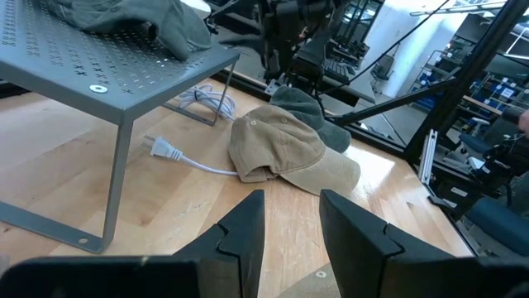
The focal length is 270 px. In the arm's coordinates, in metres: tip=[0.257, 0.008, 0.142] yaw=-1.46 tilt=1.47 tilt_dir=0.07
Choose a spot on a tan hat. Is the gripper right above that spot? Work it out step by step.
Tan hat: pixel (278, 147)
Where the gripper would land: below the image
Gap right in the image ≈ 0.039 m
Gap up in the image ≈ 0.254 m
Image right, in the arm's axes = (cos(yaw), sin(yaw)) = (cos(-1.46), sin(-1.46)) = (0.111, -0.994)
Image up, in the arm's axes = (-sin(yaw), cos(yaw)) = (0.994, 0.111)
Move = gap right × image right + gap up × image up = 0.039 × (0.111, -0.994) + 0.254 × (0.994, 0.111) = (0.257, -0.011) m
Goal = tip + move = (0.257, 0.008) + (0.257, -0.011) = (0.514, -0.003) m
Distance to move = √(0.257² + (-0.011)²) = 0.257 m
Lined up (within 0.02 m)? 0.257 ≥ 0.02, so no
